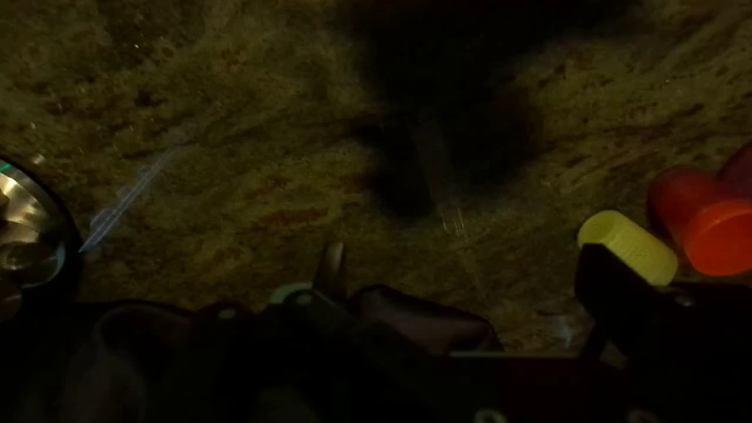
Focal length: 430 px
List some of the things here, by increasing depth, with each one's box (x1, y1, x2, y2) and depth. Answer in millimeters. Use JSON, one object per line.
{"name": "red plastic cup", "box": [649, 167, 752, 276], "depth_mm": 386}
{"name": "yellow cylinder", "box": [578, 210, 678, 286], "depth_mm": 458}
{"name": "dark red object", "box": [348, 285, 503, 355], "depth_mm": 584}

